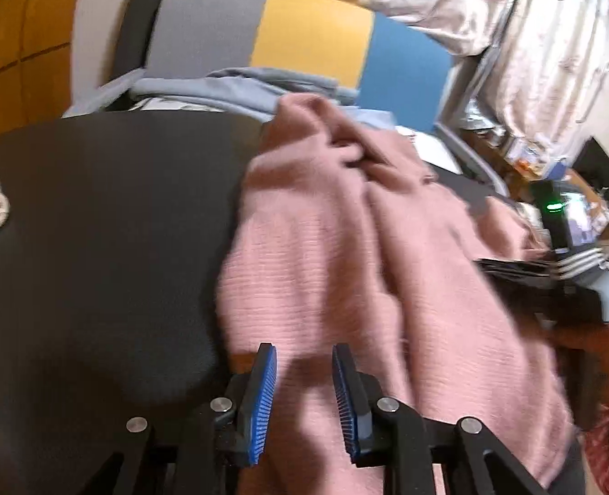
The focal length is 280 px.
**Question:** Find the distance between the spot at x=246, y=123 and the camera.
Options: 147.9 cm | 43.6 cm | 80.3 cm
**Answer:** 43.6 cm

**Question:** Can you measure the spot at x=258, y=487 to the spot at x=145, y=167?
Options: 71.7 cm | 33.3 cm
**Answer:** 33.3 cm

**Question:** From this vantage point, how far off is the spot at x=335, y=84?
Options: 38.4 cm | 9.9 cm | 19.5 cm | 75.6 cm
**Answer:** 75.6 cm

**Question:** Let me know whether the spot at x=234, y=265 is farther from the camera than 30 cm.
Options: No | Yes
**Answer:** No

